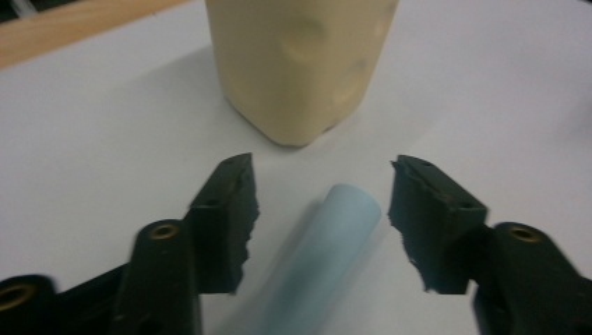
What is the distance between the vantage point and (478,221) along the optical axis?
0.071 meters

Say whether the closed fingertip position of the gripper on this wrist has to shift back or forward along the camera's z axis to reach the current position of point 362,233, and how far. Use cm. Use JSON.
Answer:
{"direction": "forward", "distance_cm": 3.7}

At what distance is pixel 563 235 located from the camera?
184mm

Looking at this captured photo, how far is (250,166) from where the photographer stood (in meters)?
0.102

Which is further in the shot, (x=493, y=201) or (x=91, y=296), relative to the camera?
(x=493, y=201)

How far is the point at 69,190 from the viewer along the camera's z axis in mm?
175

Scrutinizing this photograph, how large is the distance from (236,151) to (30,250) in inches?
4.74

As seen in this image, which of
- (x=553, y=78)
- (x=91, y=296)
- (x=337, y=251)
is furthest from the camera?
(x=553, y=78)

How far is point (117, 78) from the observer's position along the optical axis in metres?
0.227

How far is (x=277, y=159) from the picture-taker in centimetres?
19.8

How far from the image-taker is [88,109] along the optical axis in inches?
8.23

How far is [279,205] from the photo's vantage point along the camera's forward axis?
18.1 cm

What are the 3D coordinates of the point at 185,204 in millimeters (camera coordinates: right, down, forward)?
(-65, 21, 176)

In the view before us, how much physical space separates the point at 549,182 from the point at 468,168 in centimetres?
5.6

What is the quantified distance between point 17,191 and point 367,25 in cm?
21.3

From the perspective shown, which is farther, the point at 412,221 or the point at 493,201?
the point at 493,201

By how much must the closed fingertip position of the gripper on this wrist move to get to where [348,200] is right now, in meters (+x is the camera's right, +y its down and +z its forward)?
(0.017, 0.009, 0.039)

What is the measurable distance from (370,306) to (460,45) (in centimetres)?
25.5

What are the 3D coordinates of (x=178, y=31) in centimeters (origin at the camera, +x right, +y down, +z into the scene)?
(-10.3, -11.9, 26.3)

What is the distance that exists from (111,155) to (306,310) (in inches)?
5.97

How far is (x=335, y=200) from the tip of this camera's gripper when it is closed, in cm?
4.4

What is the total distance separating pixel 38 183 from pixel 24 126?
0.164 feet

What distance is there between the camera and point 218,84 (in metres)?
0.231

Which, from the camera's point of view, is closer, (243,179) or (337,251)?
(243,179)

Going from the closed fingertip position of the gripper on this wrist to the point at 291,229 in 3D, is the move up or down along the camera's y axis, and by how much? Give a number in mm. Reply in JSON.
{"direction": "down", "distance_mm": 28}

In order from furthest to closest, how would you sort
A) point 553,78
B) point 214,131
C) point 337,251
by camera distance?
point 553,78
point 214,131
point 337,251

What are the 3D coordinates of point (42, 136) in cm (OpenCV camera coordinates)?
(-16.4, -2.1, 19.4)
